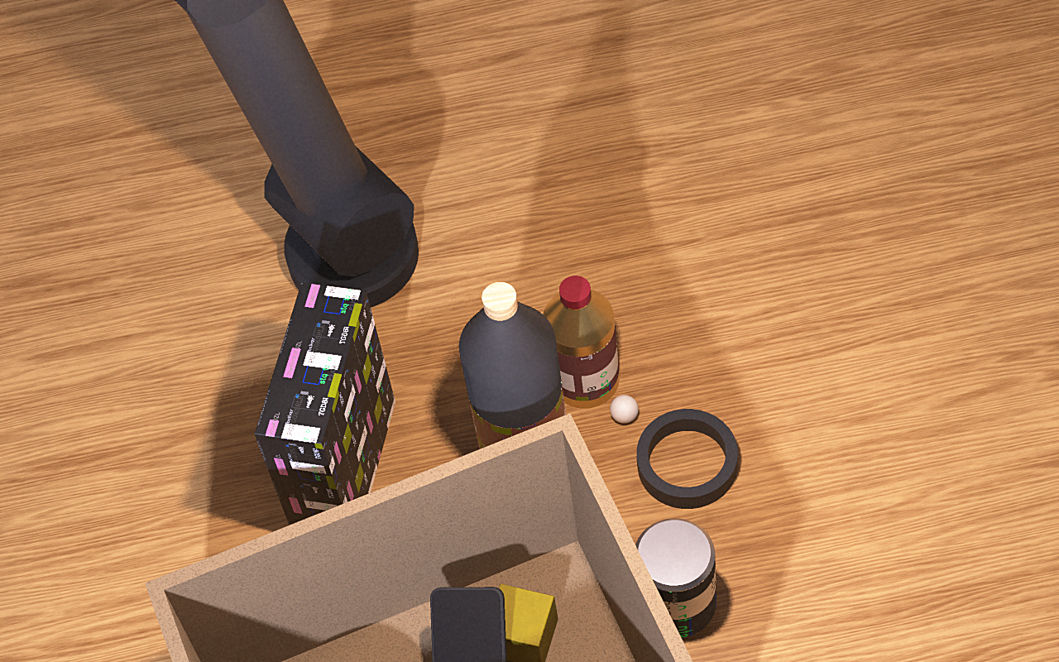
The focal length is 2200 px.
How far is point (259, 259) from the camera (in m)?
2.345
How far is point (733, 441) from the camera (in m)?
2.154
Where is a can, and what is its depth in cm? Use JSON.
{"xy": [682, 571], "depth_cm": 198.9}
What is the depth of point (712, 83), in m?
2.421
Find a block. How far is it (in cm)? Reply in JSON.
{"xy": [528, 624], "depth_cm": 203.4}
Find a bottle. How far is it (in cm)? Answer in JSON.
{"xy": [510, 366], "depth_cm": 195.6}
